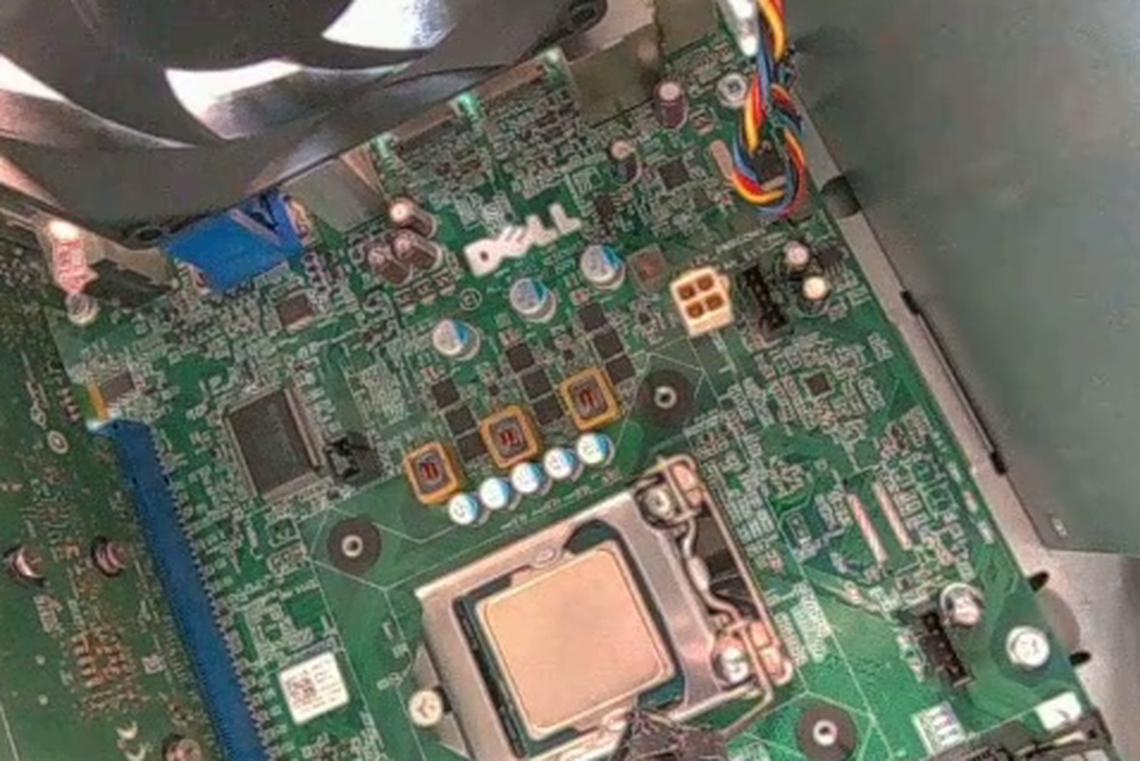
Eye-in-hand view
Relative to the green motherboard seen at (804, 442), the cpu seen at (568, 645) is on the left in the image.
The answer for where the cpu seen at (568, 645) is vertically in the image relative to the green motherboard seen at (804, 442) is down.
